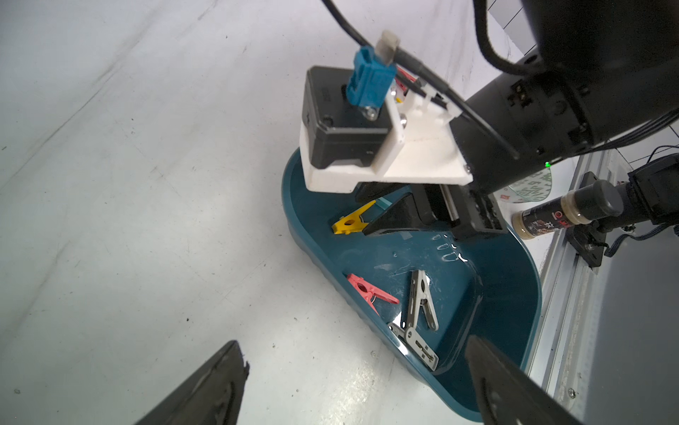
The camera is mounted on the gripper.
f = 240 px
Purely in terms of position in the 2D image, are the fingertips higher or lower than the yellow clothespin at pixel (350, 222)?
lower

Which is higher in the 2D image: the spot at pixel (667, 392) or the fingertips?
the fingertips

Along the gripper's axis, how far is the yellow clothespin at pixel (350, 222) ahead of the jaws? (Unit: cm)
about 14.2 centimeters

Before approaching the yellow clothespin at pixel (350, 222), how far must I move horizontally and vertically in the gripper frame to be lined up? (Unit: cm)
right by 0.5 centimeters, then down by 2.5 centimeters

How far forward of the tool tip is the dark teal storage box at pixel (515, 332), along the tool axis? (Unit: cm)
about 8.4 centimeters

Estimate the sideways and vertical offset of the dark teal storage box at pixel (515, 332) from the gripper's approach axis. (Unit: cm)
right by 15.2 centimeters, then down by 9.9 centimeters

